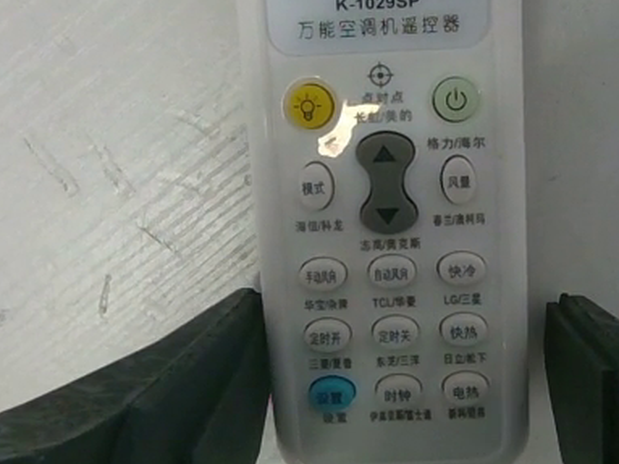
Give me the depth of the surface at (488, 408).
Approximately 0.130 meters.
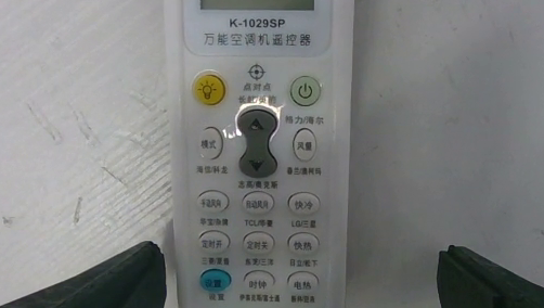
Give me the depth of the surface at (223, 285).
Approximately 0.133 meters.
